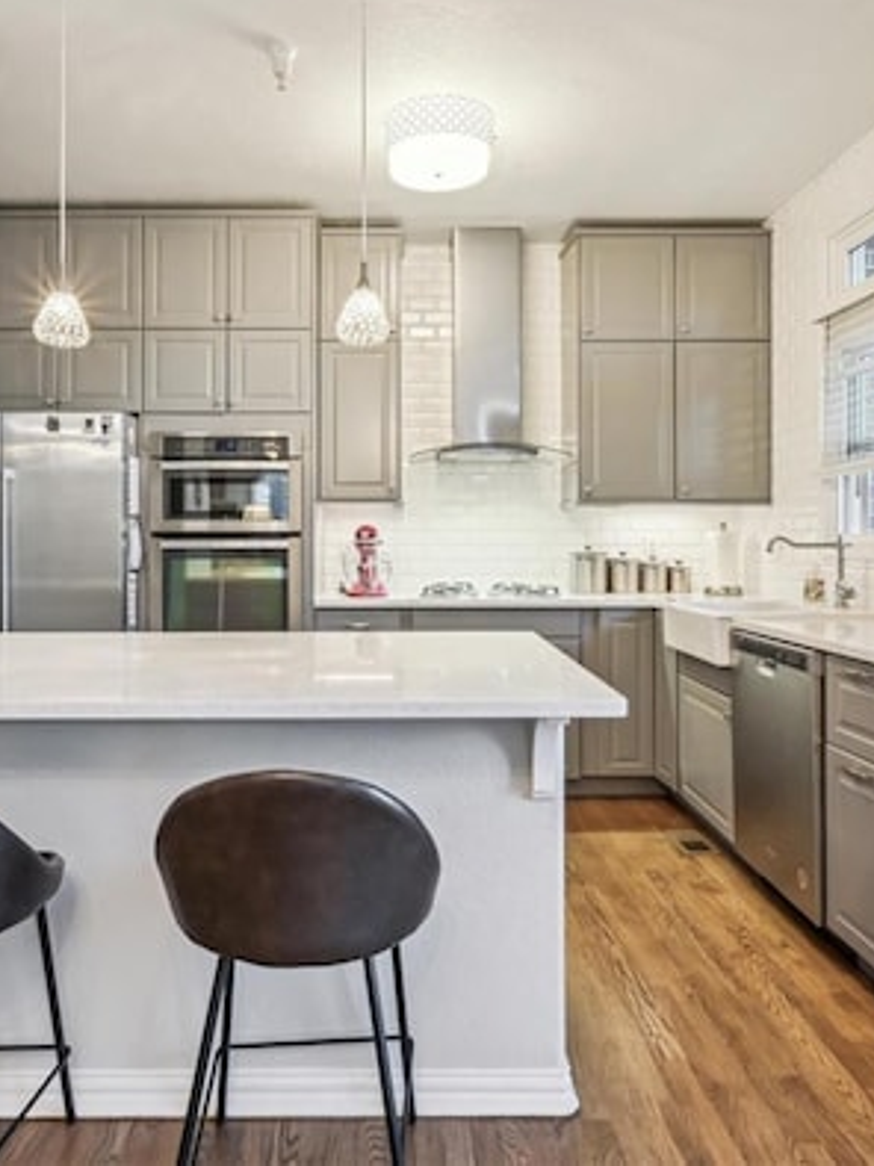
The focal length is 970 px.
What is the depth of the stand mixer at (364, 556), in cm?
457.4
